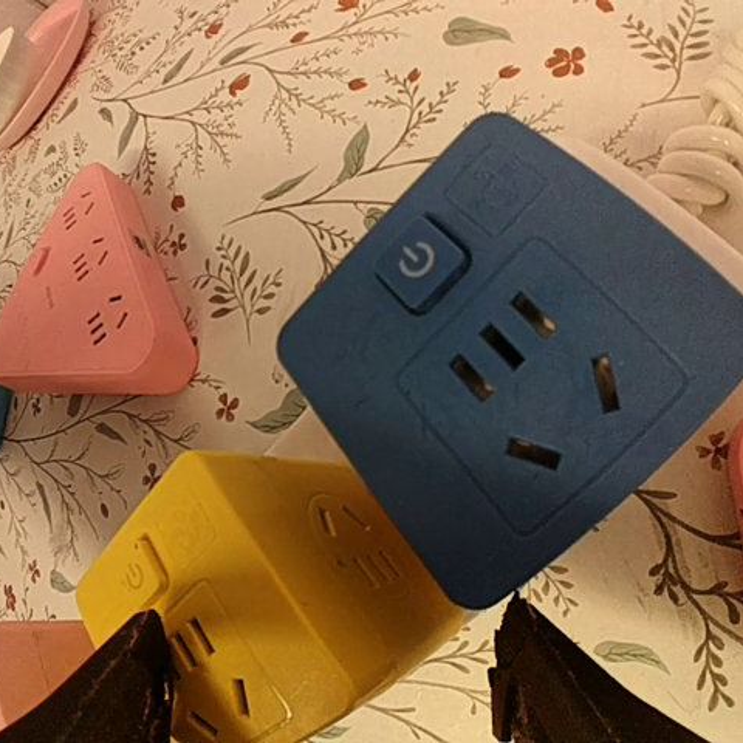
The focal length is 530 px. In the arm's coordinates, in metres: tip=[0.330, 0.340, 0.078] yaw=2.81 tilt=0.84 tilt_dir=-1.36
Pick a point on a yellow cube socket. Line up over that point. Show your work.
Yellow cube socket: pixel (296, 602)
Spot straight below the gripper: (334, 638)
Offset right in the picture ≈ 0.002 m
Offset up in the picture ≈ 0.010 m
Picture right, in the arm's axes = (cos(yaw), sin(yaw)) = (cos(2.81), sin(2.81)) = (-0.946, 0.326)
Picture up, in the arm's axes = (-sin(yaw), cos(yaw)) = (-0.326, -0.946)
Move = offset right * picture right + offset up * picture up = 0.002 * (-0.946, 0.326) + 0.010 * (-0.326, -0.946) = (-0.005, -0.009) m
Target = tip + move = (0.330, 0.340) + (-0.005, -0.009) = (0.325, 0.331) m
Distance to move = sqrt((-0.005)^2 + (-0.009)^2) = 0.010 m
Lined up before moving (within 0.02 m)? 0.010 < 0.02, so yes
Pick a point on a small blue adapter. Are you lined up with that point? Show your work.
Small blue adapter: pixel (536, 325)
Spot straight below the gripper: (334, 638)
Offset right in the picture ≈ 0.044 m
Offset up in the picture ≈ 0.050 m
Picture right, in the arm's axes = (cos(yaw), sin(yaw)) = (cos(2.81), sin(2.81)) = (-0.946, 0.326)
Picture up, in the arm's axes = (-sin(yaw), cos(yaw)) = (-0.326, -0.946)
Move = offset right * picture right + offset up * picture up = 0.044 * (-0.946, 0.326) + 0.050 * (-0.326, -0.946) = (-0.058, -0.033) m
Target = tip + move = (0.330, 0.340) + (-0.058, -0.033) = (0.272, 0.307) m
Distance to move = sqrt((-0.058)^2 + (-0.033)^2) = 0.067 m
Lined up (within 0.02 m)? 0.067 >= 0.02, so no
